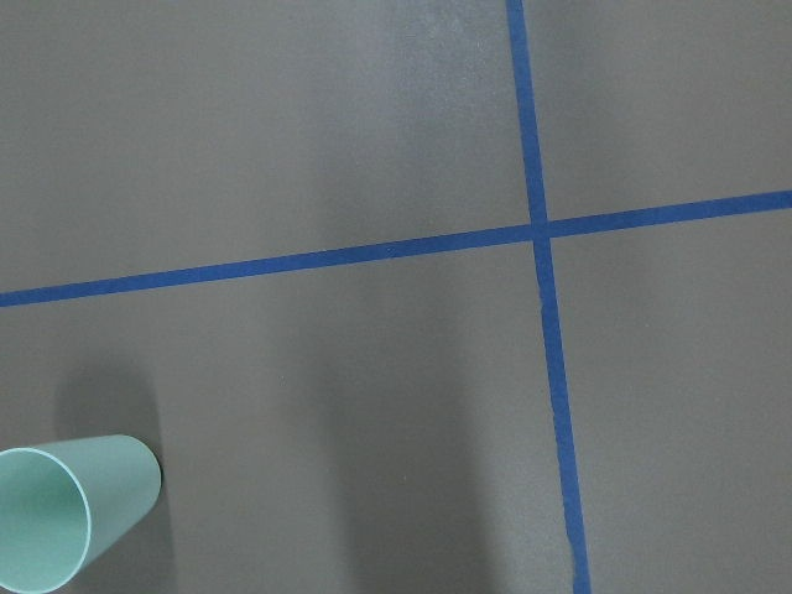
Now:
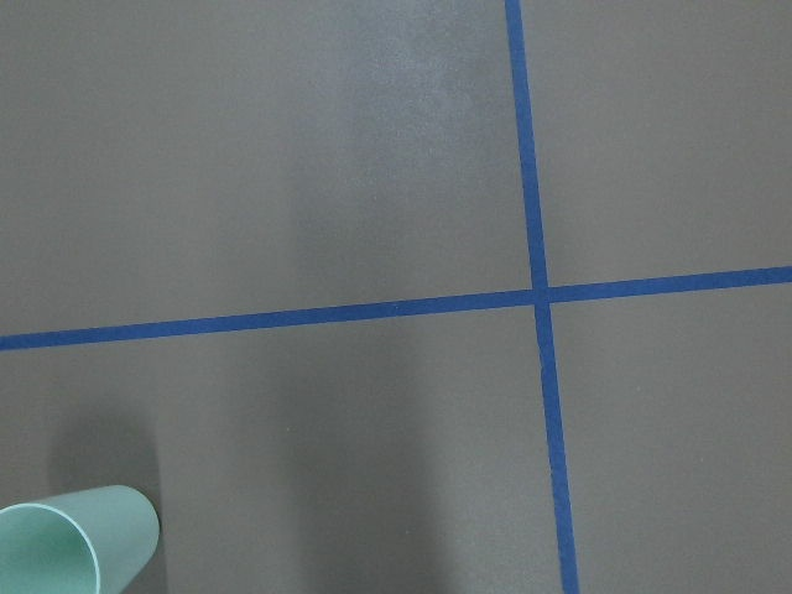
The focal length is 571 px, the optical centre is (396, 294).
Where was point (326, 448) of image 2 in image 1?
[321, 395]
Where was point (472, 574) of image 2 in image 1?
[473, 519]
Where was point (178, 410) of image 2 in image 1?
[175, 360]
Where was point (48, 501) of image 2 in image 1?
[43, 447]
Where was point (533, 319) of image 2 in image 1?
[533, 256]
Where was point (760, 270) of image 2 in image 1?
[781, 193]
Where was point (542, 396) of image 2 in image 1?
[543, 336]
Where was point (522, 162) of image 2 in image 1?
[518, 88]
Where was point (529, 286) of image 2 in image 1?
[527, 221]
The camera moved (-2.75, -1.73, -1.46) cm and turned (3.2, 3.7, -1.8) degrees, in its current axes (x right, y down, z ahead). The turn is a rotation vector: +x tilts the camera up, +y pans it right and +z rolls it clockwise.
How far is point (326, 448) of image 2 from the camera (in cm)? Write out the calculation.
In image 1: (321, 395)
Lens distortion: small
With the camera's turn undone = (321, 395) rotated by (-3.2, -3.7, 1.8) degrees = (278, 426)
Disparity in x = 278 - 326 = -48 px
Pixels from centre = 278 - 396 = -118 px
Depth = (focal length × move right - pixels from centre × move ahead) / disparity = (571 × (-2.75) - (-118) × (-1.46)) / (-48) = (-1570.25 - 172.28) / (-48) = -1742.53 / (-48) = 36.3 cm
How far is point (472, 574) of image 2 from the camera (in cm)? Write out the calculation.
In image 1: (473, 519)
Lens distortion: small
With the camera's turn undone = (473, 519) rotated by (-3.2, -3.7, 1.8) degrees = (429, 557)
Disparity in x = 429 - 472 = -43 px
Pixels from centre = 429 - 396 = 33 px
Depth = (focal length × move right - pixels from centre × move ahead) / disparity = (571 × (-2.75) - 33 × (-1.46)) / (-43) = (-1570.25 - (-48.18)) / (-43) = -1522.07 / (-43) = 35.4 cm
